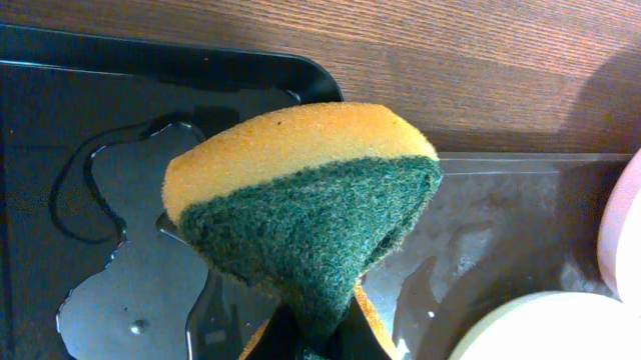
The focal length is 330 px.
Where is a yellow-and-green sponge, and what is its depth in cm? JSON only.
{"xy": [301, 201], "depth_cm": 6.7}
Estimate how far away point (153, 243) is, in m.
0.163
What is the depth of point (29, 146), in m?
0.142
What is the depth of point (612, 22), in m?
0.246
